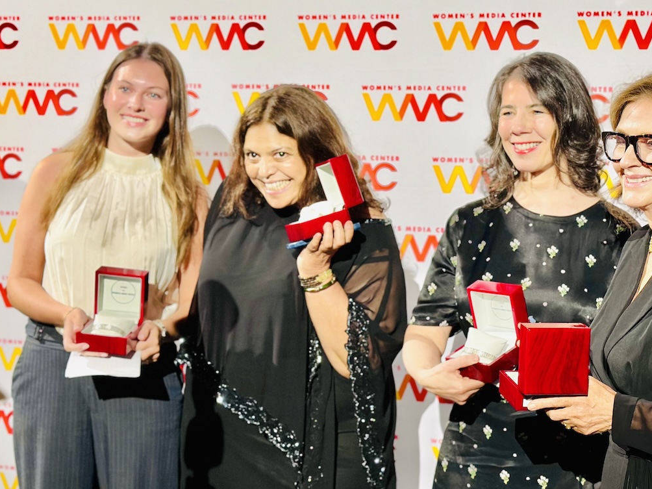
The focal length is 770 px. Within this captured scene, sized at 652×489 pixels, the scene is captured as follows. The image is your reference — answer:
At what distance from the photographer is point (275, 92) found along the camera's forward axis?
273cm

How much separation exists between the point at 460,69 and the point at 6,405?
257 centimetres

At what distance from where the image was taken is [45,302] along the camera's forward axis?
9.26ft

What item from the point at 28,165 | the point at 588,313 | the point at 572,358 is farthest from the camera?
the point at 28,165

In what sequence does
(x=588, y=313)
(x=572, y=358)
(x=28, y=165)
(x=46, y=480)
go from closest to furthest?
(x=572, y=358) < (x=588, y=313) < (x=46, y=480) < (x=28, y=165)

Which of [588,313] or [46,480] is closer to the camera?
[588,313]

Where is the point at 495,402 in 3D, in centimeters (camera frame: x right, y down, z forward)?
(52, 48, 233)

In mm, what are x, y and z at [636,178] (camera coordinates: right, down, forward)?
(751, -161, 1838)

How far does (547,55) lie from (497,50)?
0.54m

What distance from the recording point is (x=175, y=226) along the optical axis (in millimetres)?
2882

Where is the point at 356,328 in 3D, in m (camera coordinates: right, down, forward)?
(0.10, 0.28, 2.53)

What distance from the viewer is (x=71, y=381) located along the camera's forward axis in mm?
2783

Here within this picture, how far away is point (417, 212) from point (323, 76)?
0.67m

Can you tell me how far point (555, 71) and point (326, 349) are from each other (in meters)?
1.16

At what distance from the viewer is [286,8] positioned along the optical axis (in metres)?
3.15

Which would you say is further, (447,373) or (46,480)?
(46,480)

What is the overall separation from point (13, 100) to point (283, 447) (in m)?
2.00

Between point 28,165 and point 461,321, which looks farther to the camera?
point 28,165

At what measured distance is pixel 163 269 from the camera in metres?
2.89

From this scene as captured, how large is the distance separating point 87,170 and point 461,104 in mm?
1438

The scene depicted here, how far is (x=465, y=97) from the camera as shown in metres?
2.99

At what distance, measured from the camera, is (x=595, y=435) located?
2297 mm

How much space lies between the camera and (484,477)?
2304mm
